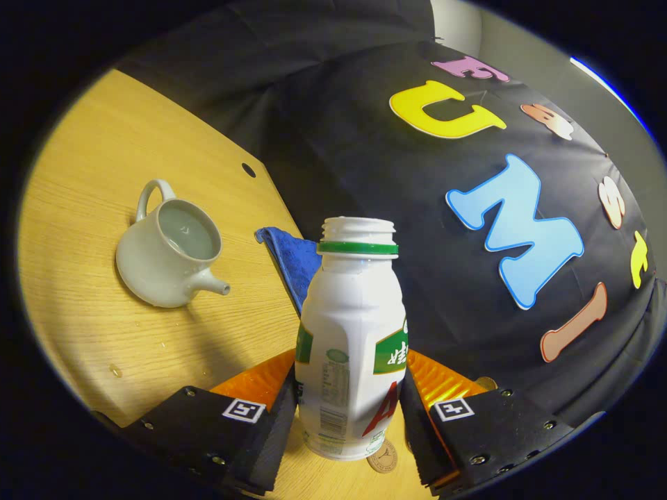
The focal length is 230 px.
From the lens, pixel (235,228) is about 37.0 cm away.
The z-distance from the camera to pixel (429,398) is 7.0 cm.
Of pixel (284,112) and pixel (442,139), the one nearer the lens is pixel (442,139).
